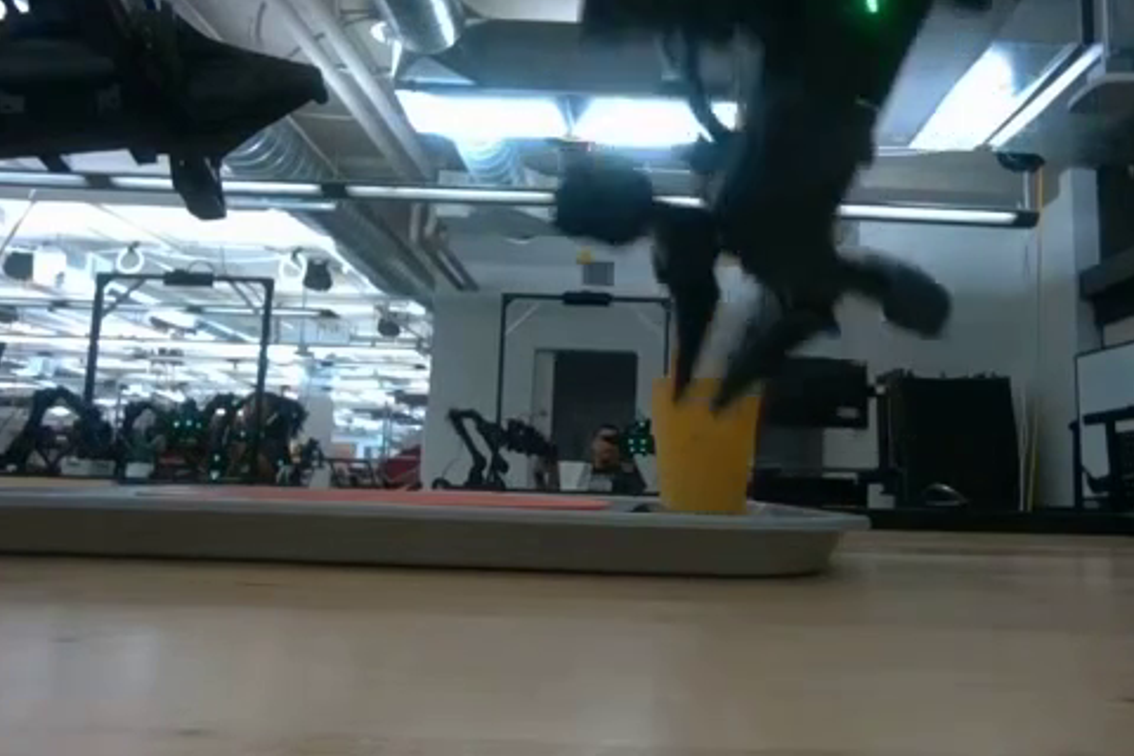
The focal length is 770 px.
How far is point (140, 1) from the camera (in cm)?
44.1
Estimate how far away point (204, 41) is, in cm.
40.8
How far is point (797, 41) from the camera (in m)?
0.296
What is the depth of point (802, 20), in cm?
29.4
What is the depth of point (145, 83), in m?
0.397
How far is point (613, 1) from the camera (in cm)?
29.5
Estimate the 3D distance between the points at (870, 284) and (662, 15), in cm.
15.0
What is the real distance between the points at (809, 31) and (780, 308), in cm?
11.4
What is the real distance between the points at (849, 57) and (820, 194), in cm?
5.2
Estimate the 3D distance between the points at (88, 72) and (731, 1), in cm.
32.3
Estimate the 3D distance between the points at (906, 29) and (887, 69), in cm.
1.5
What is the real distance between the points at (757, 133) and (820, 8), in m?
0.050
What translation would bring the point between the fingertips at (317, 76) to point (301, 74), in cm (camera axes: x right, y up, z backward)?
-0.5, -0.3, 1.0
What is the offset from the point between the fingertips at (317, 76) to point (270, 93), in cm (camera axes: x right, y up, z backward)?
-1.7, -1.7, 2.0
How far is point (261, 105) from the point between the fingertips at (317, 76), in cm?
3.5
